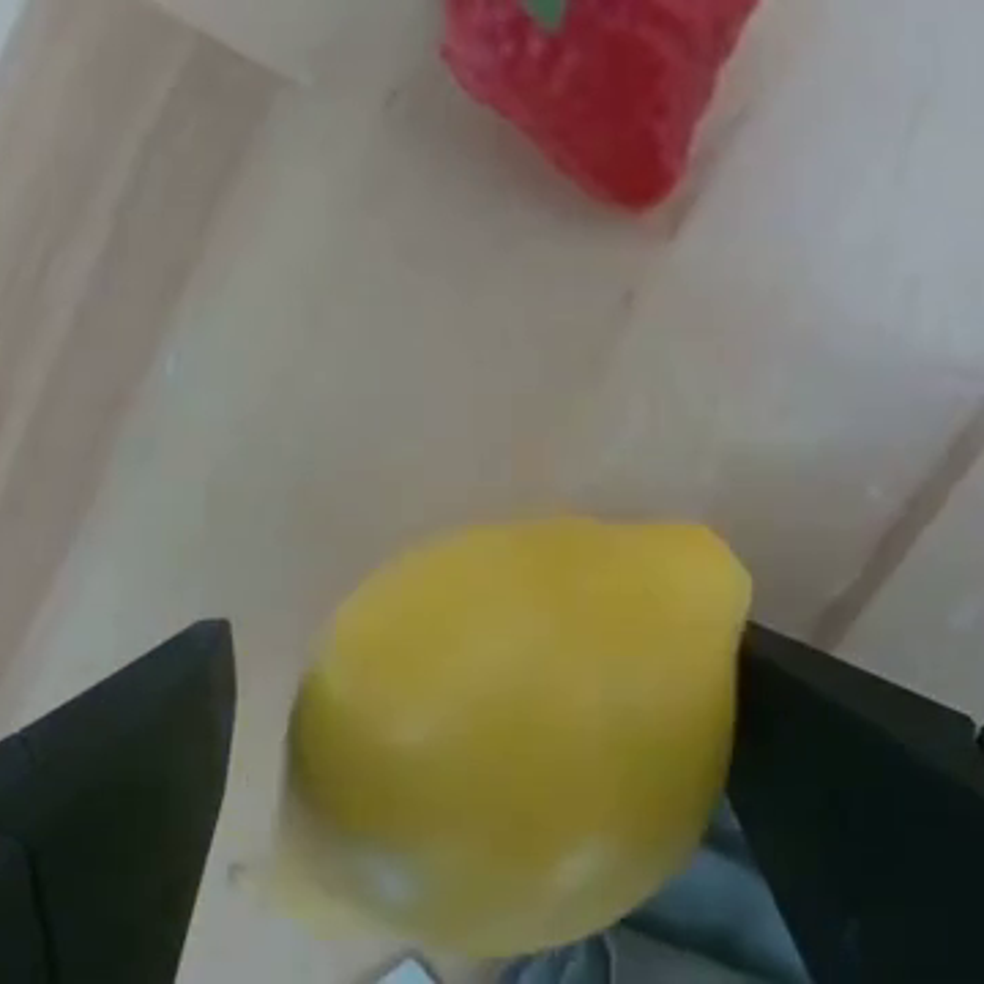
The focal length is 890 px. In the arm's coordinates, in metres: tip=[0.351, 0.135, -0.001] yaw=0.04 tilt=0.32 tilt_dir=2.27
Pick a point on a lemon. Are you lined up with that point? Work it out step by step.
Lemon: at (515, 725)
Spot straight below the gripper: (469, 645)
Gap right in the image ≈ 0.007 m
Gap up in the image ≈ 0.000 m
Image right, in the arm's axes = (cos(yaw), sin(yaw)) = (cos(0.04), sin(0.04)) = (0.999, 0.040)
Image up, in the arm's axes = (-sin(yaw), cos(yaw)) = (-0.040, 0.999)
Move = gap right × image right + gap up × image up = 0.007 × (0.999, 0.040) + 0.000 × (-0.040, 0.999) = (0.007, 0.000) m
Goal = tip + move = (0.351, 0.135) + (0.007, 0.000) = (0.358, 0.135) m
Length of the move = √(0.007² + 0.000²) = 0.007 m
Lined up (within 0.02 m)? 0.007 < 0.02, so yes
